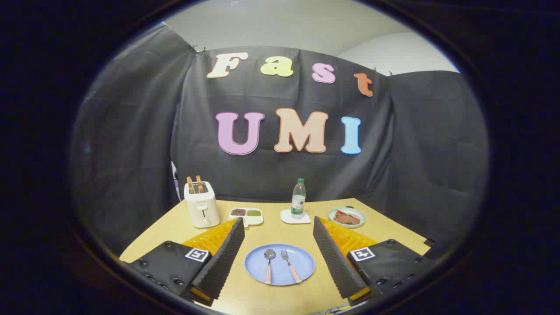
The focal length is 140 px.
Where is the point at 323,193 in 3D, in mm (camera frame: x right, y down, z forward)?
(284, 238, 961)

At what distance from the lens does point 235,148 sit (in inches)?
33.15

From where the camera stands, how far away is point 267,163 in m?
0.89

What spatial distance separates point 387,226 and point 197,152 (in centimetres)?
119.5

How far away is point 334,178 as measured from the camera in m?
0.96

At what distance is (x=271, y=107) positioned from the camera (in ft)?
2.70

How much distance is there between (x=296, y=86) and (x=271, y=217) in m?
0.91

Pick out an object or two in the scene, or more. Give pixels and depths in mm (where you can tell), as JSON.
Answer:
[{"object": "round blue plate", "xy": [303, 264], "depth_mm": 325}, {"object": "spoon", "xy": [269, 264], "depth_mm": 318}, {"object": "wooden table", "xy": [280, 234], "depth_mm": 511}, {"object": "water bottle", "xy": [298, 198]}, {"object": "white toaster", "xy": [201, 205], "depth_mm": 441}]

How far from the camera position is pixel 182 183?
0.81 meters

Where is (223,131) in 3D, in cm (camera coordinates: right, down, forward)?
(-36.4, -22.3, 80.9)

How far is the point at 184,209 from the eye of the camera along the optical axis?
22.60 inches

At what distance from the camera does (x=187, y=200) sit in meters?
0.42

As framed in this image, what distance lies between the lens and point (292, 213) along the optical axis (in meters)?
0.65

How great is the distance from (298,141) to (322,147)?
6.46 inches

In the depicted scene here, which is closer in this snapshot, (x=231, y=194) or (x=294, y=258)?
(x=294, y=258)

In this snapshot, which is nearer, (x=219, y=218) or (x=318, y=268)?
(x=318, y=268)

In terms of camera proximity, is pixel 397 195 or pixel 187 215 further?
pixel 397 195

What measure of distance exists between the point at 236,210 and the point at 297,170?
47.4 centimetres
